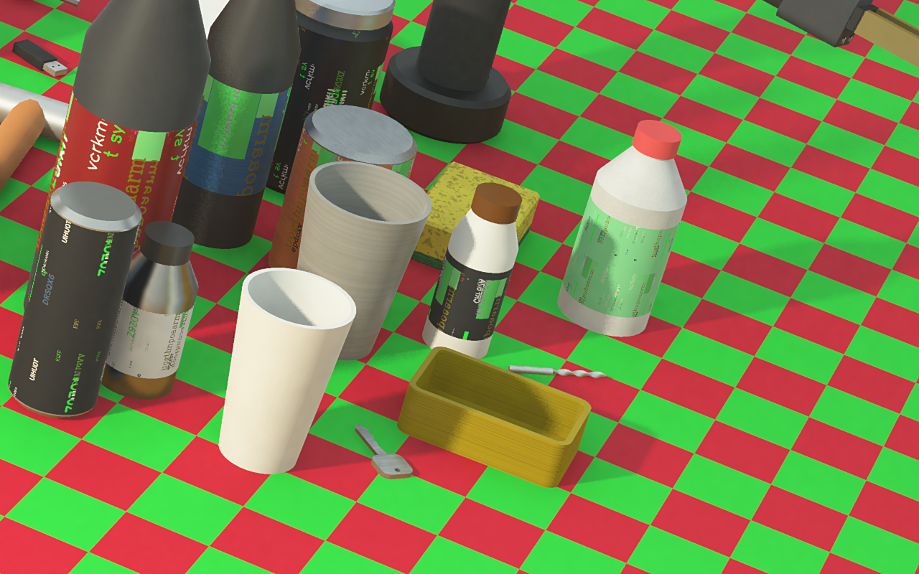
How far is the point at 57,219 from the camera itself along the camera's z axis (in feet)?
6.485

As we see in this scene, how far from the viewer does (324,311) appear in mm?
2040

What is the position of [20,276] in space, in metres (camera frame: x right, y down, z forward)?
(-0.273, -0.006, 2.167)

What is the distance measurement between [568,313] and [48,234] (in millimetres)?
446

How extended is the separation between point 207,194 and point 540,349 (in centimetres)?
23.7

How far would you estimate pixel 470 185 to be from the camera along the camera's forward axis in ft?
7.778

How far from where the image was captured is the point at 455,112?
247.7 cm

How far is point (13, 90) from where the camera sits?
2.328m

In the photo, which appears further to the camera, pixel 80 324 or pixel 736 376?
pixel 736 376

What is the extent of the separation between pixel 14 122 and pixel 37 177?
4.0cm

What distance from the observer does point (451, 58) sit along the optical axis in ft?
8.132

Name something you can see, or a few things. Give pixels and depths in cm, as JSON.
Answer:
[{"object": "cup", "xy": [281, 365], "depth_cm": 199.6}, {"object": "bottle", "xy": [153, 314], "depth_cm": 204.8}]

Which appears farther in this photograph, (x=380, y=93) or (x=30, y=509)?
(x=380, y=93)

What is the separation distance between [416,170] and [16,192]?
315 mm

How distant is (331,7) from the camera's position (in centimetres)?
229.0

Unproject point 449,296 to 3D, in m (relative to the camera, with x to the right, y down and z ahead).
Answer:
(-0.006, 0.006, 2.203)

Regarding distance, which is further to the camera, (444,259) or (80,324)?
(444,259)

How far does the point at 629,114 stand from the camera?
8.587 ft
